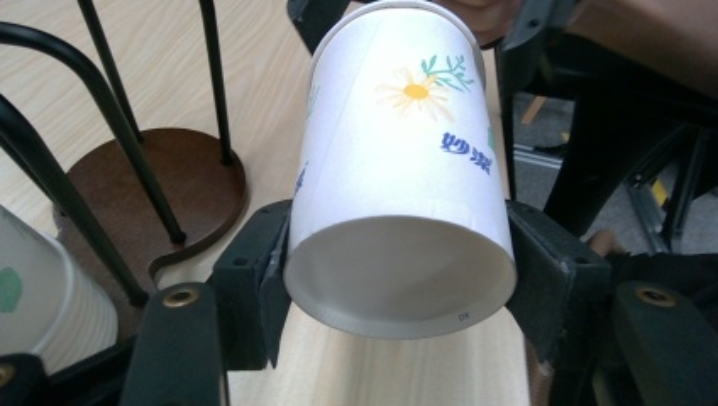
- Has the cup at <405, 170> got more than 0.094 meters of space between it and the camera?
[A] No [B] Yes
- A
- Please give distance of the spot at pixel <134, 17> from the cup at <405, 170>.
[A] 0.423 meters [B] 0.301 meters
- A
- Say whether the spot at pixel <134, 17> sits closer to the lens than the spot at pixel <27, 279> does.
[A] Yes [B] No
- B
- How far back from the lens is the spot at pixel <534, 44>?
[A] 0.029 meters [B] 0.209 meters [C] 0.056 meters [D] 0.108 meters
- D
- Find the distance between the spot at pixel <442, 210> and the camera.
[A] 0.127 meters [B] 0.032 meters [C] 0.064 meters [D] 0.016 meters
- C
